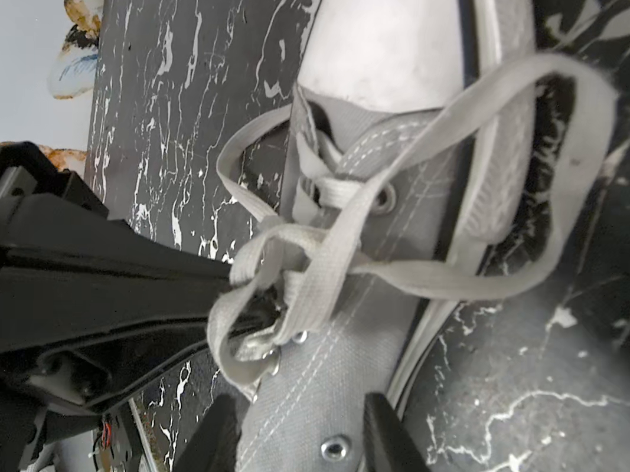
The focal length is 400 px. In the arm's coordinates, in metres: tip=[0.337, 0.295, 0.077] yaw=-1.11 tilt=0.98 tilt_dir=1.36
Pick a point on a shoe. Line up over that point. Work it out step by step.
Shoe: pixel (410, 112)
Spot straight below the gripper: (407, 379)
Error right in the image ≈ 0.011 m
Error up in the image ≈ 0.070 m
Image right, in the arm's axes = (cos(yaw), sin(yaw)) = (cos(-1.11), sin(-1.11)) = (0.445, -0.896)
Image up, in the arm's axes = (-sin(yaw), cos(yaw)) = (0.896, 0.445)
Move = error right × image right + error up × image up = 0.011 × (0.445, -0.896) + 0.070 × (0.896, 0.445) = (0.068, 0.021) m
Goal = tip + move = (0.337, 0.295) + (0.068, 0.021) = (0.405, 0.316) m
Length of the move = √(0.068² + 0.021²) = 0.071 m
Already lined up (within 0.02 m)? 0.071 ≥ 0.02, so no
